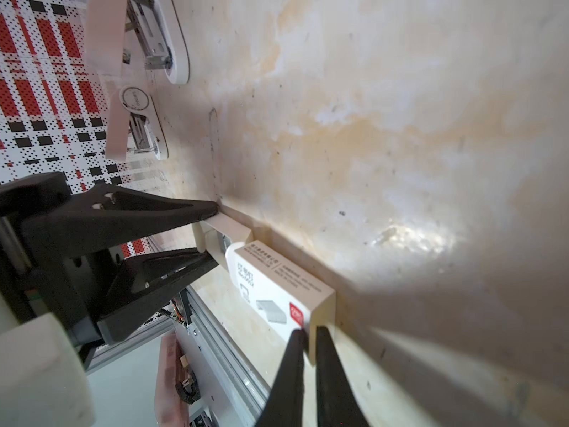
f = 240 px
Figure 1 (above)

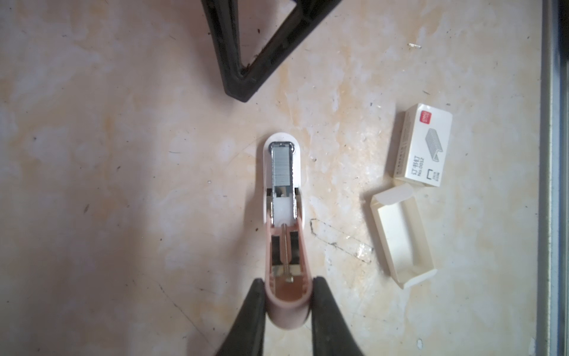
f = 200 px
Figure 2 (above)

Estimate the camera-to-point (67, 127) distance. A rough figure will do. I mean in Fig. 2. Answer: 14 cm.
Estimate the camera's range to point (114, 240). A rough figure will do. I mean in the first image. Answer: 14 cm.
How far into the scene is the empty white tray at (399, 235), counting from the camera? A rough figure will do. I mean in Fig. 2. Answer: 16 cm.
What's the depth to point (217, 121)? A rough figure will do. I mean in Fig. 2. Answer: 15 cm.
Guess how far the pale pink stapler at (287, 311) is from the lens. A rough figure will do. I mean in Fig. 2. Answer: 8 cm.
